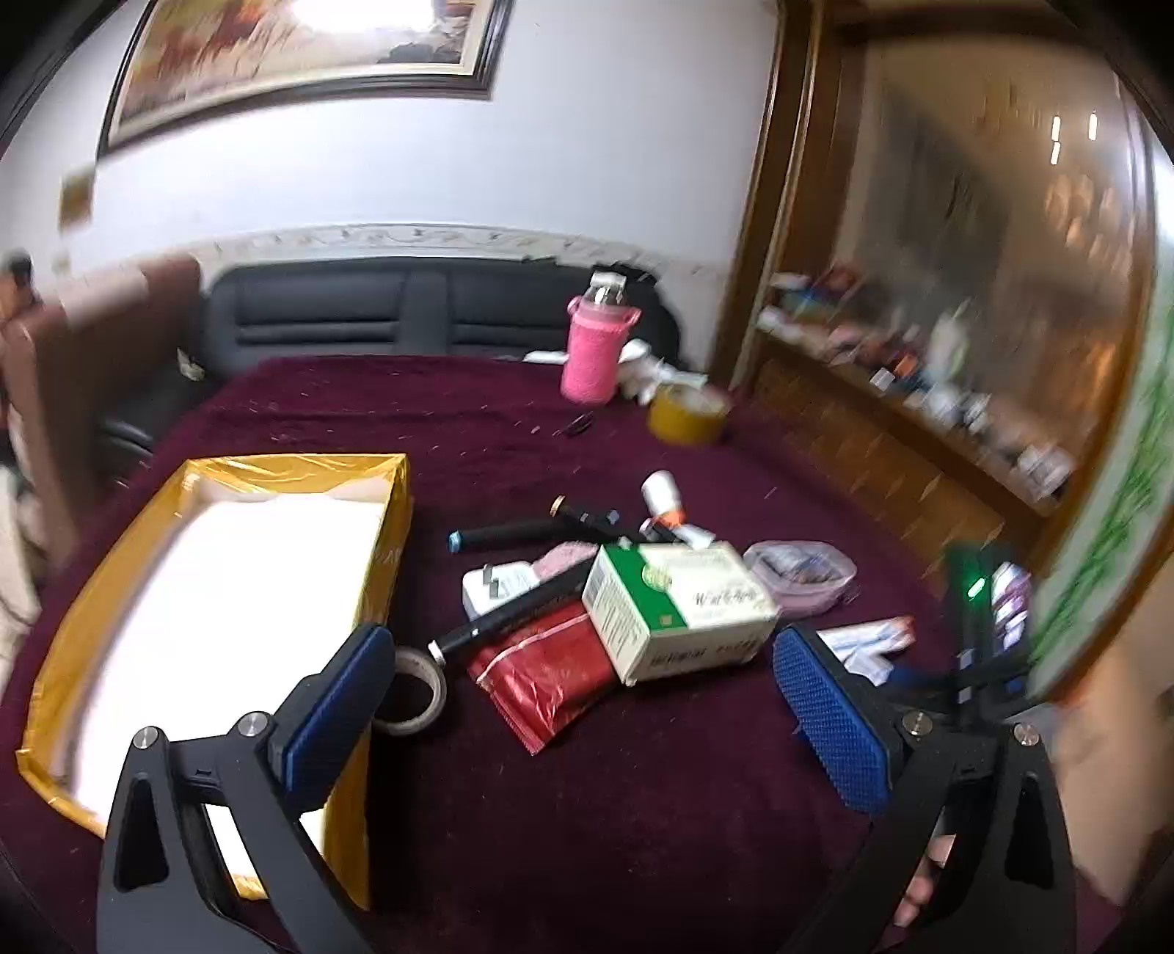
Horizontal centring requires the yellow box at (226, 475) to move toward the right.
Horizontal move in the image needed to bring the tape roll at (687, 415) to the yellow box at (226, 475): left.
toward the tape roll at (687, 415), the camera-relative depth direction for the yellow box at (226, 475): farther
